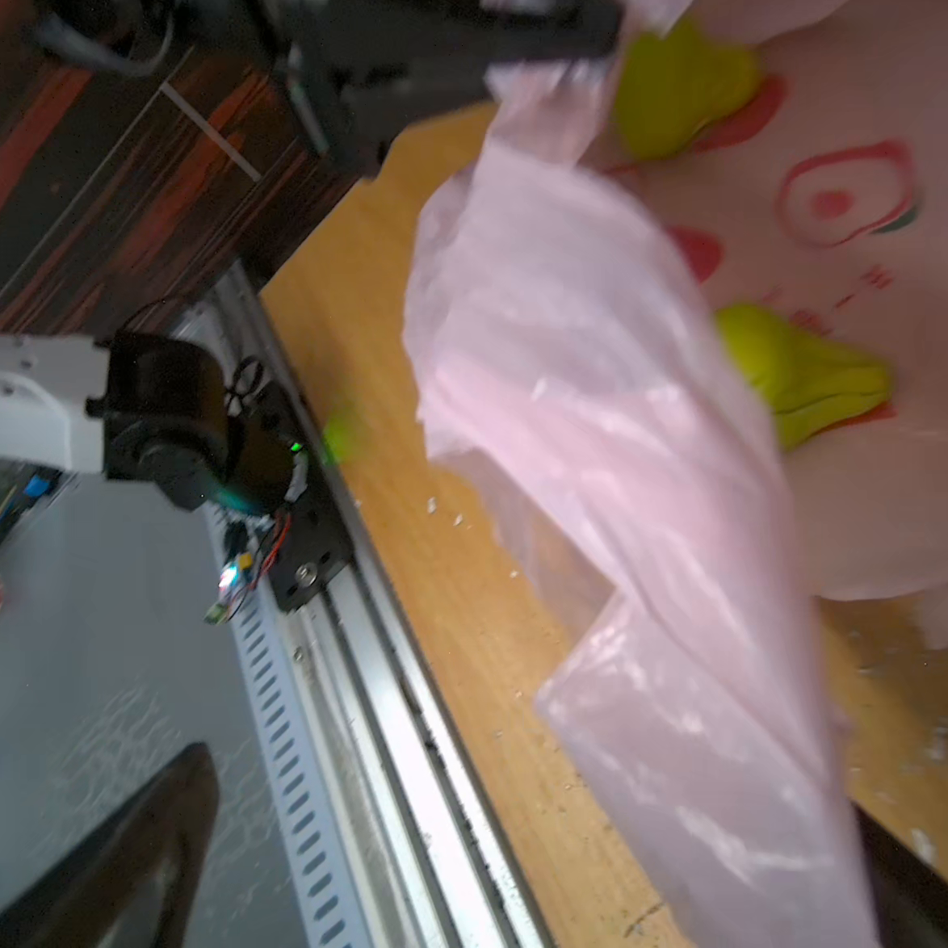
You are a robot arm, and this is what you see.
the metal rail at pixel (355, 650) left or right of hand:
Left
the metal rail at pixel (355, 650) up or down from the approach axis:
Down
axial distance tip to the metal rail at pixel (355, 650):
21 centimeters
